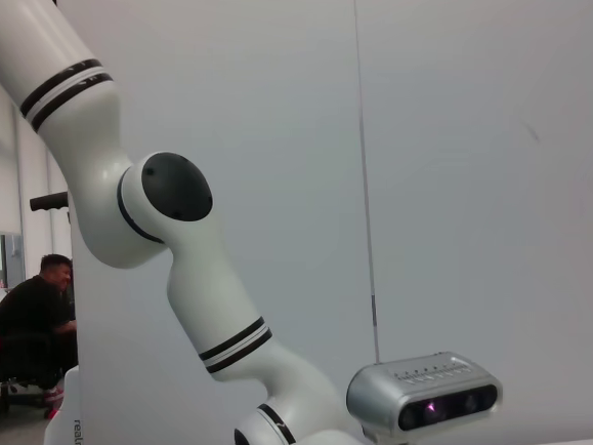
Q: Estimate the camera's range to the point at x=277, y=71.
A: 88.0 centimetres
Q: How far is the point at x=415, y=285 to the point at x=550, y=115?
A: 31.1 centimetres
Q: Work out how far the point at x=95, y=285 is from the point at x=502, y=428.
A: 60.8 centimetres
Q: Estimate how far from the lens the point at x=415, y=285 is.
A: 88.6 centimetres
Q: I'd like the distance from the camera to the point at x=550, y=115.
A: 88.9 centimetres
